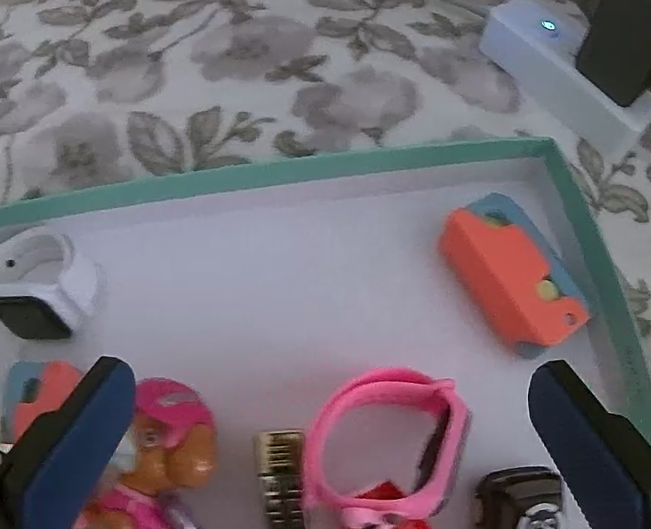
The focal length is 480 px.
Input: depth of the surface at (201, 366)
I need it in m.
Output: About 0.183 m.
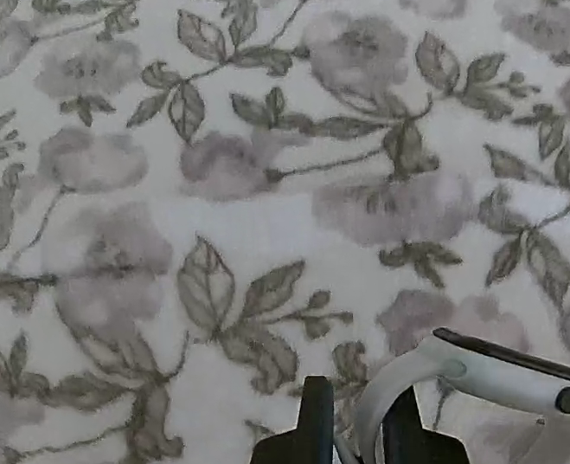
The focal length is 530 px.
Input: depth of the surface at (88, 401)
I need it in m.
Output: About 0.213 m.
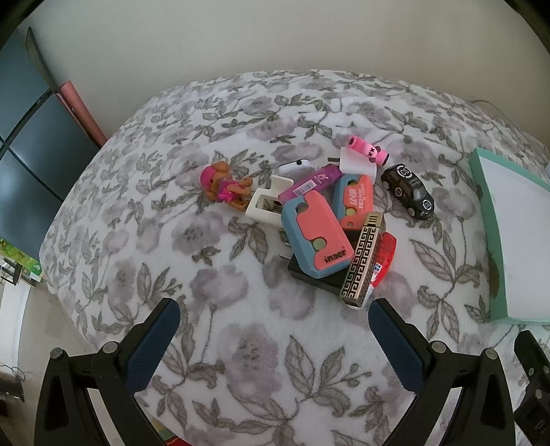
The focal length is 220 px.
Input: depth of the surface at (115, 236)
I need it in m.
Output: About 0.283 m.
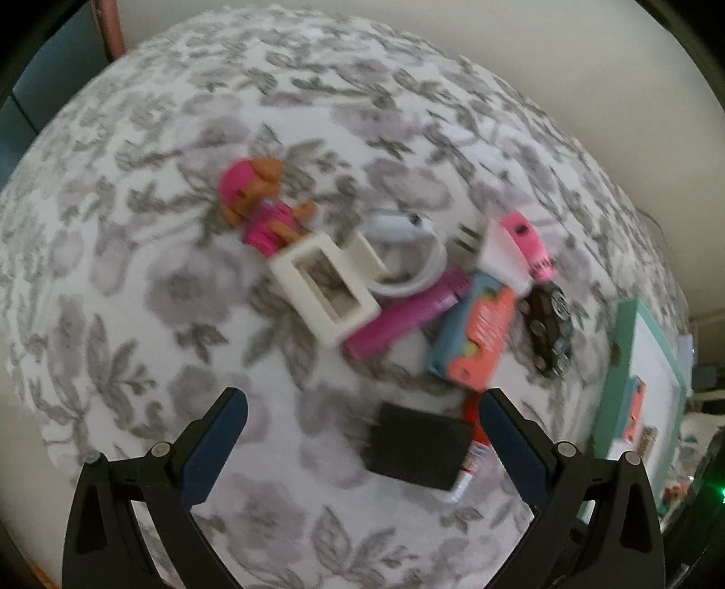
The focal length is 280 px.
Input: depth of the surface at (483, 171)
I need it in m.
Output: About 0.198 m.
